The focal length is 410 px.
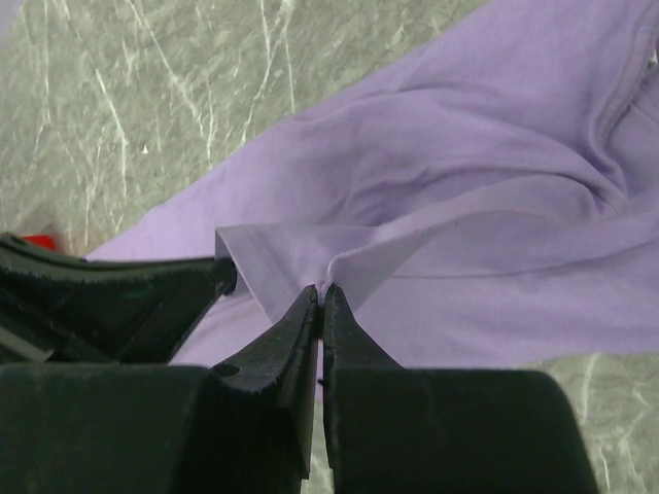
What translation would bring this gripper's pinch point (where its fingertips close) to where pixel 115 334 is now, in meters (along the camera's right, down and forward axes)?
(-0.114, 0.030, 0.066)

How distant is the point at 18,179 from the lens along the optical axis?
2.081 feet

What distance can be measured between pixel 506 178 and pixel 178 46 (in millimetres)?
332

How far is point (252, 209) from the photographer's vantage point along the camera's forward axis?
0.367 m

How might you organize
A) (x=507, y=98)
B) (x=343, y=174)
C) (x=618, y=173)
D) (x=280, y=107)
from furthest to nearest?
(x=280, y=107), (x=343, y=174), (x=507, y=98), (x=618, y=173)

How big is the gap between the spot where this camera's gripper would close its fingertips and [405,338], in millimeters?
174

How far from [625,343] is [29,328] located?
308 millimetres

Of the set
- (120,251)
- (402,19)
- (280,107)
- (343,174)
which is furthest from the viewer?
(120,251)

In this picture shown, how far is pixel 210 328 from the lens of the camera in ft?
1.407

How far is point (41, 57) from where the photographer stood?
536 mm

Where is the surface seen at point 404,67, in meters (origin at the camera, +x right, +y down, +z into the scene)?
(0.045, -0.121, 0.274)

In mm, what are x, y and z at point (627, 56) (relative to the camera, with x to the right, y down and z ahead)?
(152, -99, 210)

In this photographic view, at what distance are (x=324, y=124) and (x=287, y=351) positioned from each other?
0.841 feet

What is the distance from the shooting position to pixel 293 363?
8.0 cm

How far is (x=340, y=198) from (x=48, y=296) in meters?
0.198

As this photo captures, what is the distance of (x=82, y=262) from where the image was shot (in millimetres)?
217

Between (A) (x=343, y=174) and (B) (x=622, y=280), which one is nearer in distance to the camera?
(B) (x=622, y=280)

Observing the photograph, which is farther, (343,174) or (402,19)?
(343,174)

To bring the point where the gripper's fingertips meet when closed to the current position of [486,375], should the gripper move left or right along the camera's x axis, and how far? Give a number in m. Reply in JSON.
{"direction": "right", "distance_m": 0.018}

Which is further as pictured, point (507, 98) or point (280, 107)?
point (280, 107)

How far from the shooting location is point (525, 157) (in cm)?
24.2

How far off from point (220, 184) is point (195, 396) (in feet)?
1.213

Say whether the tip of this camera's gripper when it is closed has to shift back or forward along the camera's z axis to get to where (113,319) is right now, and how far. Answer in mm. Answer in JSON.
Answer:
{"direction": "forward", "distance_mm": 64}

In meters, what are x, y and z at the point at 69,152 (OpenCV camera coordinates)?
(-0.358, -0.123, 0.535)

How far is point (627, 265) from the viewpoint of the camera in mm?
223

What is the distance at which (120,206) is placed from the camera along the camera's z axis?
48.7 cm
